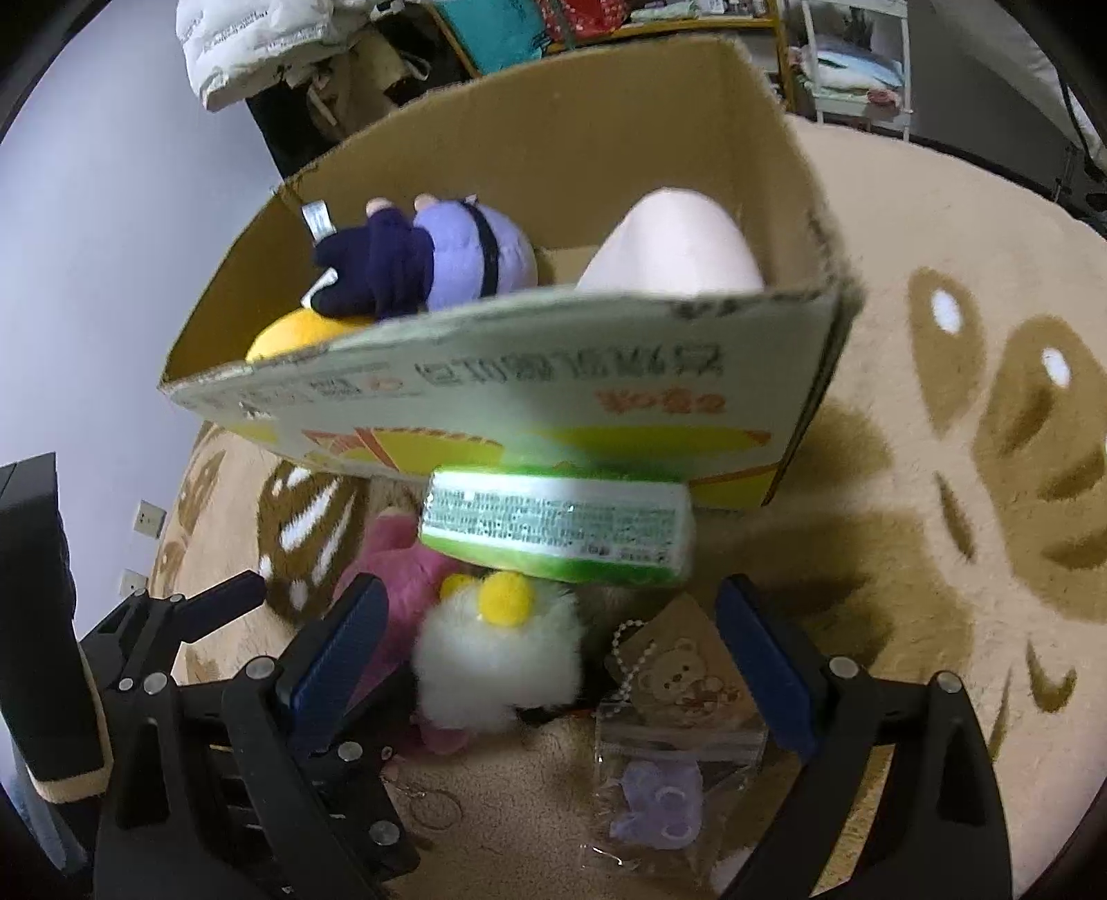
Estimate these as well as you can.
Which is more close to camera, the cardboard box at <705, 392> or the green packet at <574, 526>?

The closer one is the cardboard box.

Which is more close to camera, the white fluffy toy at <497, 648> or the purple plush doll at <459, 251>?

The closer one is the white fluffy toy.

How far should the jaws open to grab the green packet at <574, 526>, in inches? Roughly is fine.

roughly 1in

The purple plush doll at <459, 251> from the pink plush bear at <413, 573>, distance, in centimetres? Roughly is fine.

Straight line: 13cm.

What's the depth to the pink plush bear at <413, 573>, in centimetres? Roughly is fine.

14cm or so.

